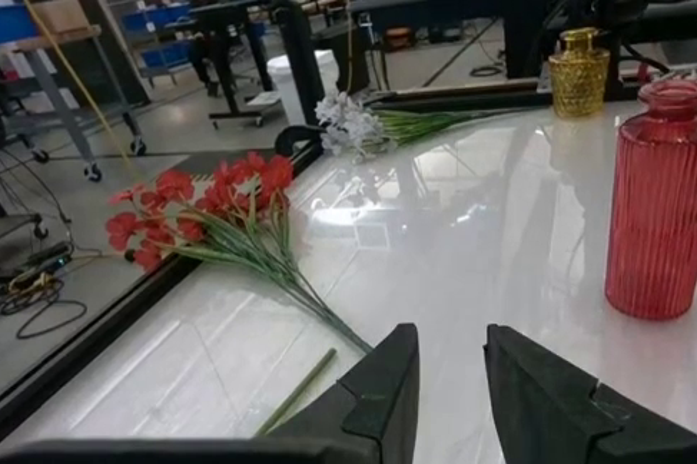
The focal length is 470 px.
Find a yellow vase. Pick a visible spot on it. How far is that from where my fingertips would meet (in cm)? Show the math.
Where the fingertips would meet: at (455, 343), depth ≈ 11.0 cm
Yellow vase: at (581, 63), depth ≈ 57.4 cm
Forward = object depth - fingertip depth = 57.4 - 11.0 = 46.4 cm
Right of the fingertips ≈ 20.1 cm
Down from the fingertips ≈ -26.6 cm
Total distance = sqrt(forward^2 + right^2 + down^2) = sqrt(46.4^2 + 20.1^2 + (-26.6)^2) = 57.1 cm
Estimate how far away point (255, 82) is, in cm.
490.0
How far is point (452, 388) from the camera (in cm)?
26.7
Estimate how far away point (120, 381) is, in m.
0.317
